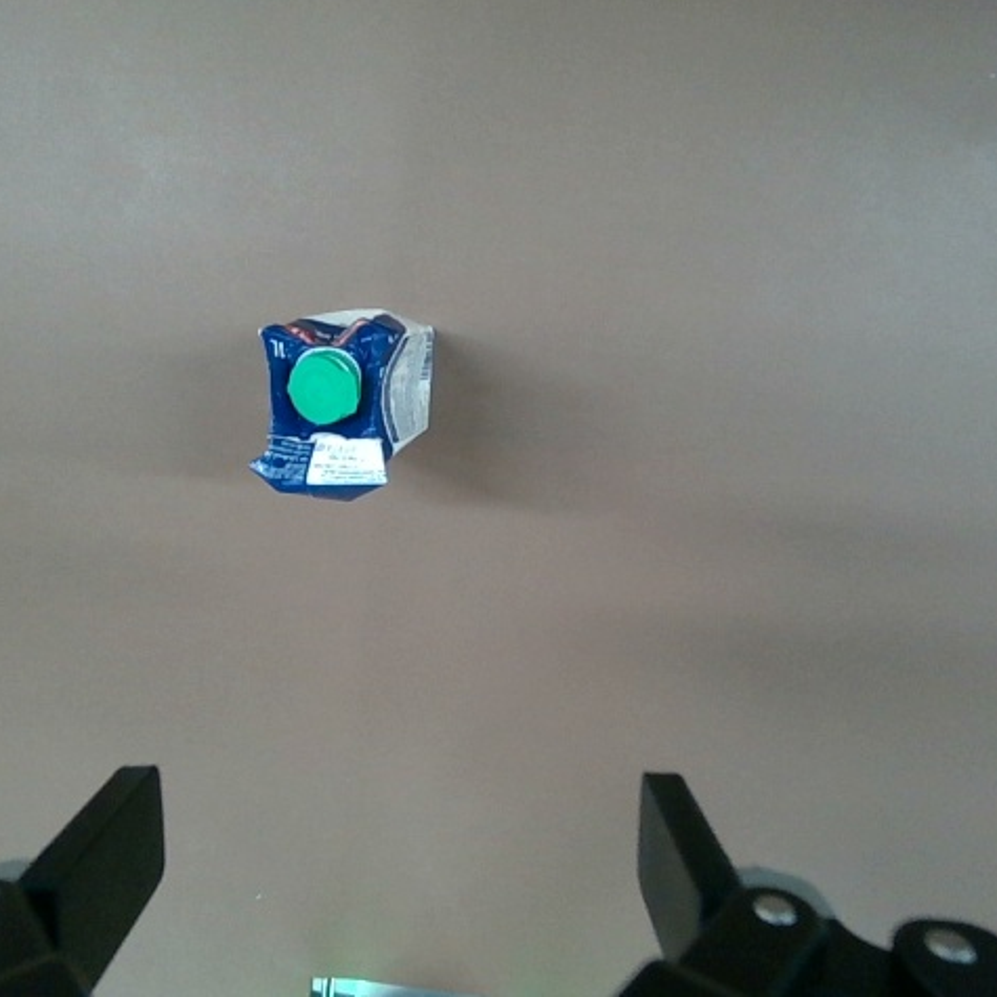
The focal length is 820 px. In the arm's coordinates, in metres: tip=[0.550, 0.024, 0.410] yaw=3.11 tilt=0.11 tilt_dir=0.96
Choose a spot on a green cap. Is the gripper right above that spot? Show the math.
Green cap: at (324, 376)
Going straight down, the gripper lands at: (476, 461)
Error right in the picture ≈ -0.059 m
Error up in the picture ≈ 0.070 m
Picture right, in the arm's axes = (cos(yaw), sin(yaw)) = (cos(3.11), sin(3.11)) = (-1.000, 0.032)
Picture up, in the arm's axes = (-sin(yaw), cos(yaw)) = (-0.032, -1.000)
Move = error right × picture right + error up × picture up = -0.059 × (-1.000, 0.032) + 0.070 × (-0.032, -1.000) = (0.057, -0.072) m
Target = tip + move = (0.550, 0.024) + (0.057, -0.072) = (0.607, -0.048) m
Length of the move = √(0.057² + (-0.072)²) = 0.092 m
Lined up (within 0.02 m)? 0.092 ≥ 0.02, so no
